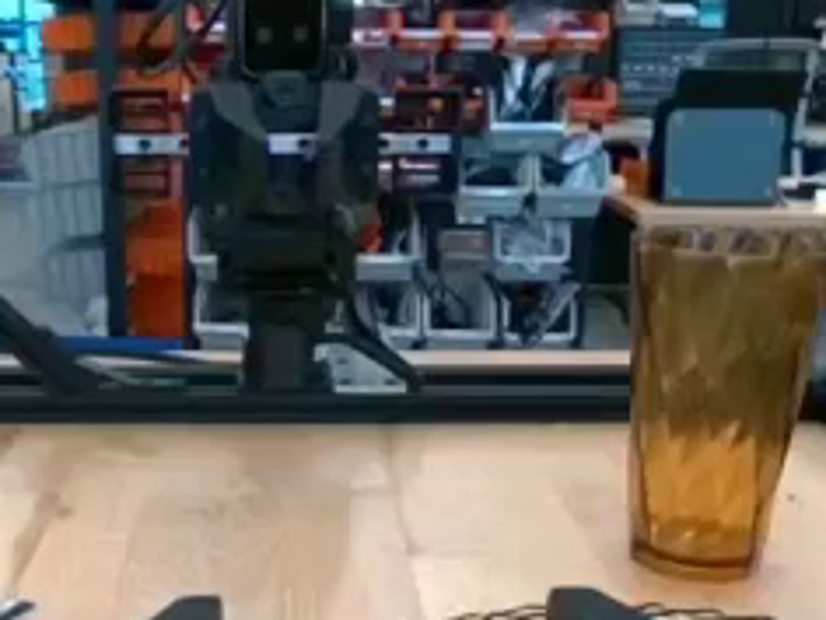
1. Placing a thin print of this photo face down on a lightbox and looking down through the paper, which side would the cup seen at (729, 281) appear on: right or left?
left
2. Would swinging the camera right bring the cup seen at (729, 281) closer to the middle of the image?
yes
